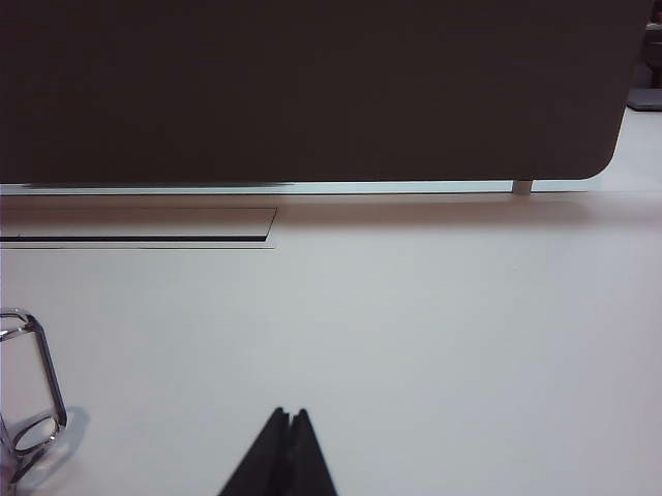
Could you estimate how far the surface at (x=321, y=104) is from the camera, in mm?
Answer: 578 mm
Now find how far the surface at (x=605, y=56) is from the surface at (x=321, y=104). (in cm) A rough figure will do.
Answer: 33 cm
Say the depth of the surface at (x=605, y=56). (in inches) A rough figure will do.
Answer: 21 in
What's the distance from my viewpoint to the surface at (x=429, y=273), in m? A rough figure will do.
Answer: 0.46 m
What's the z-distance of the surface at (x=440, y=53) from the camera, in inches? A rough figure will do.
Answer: 21 in
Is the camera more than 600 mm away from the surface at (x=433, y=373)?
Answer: no
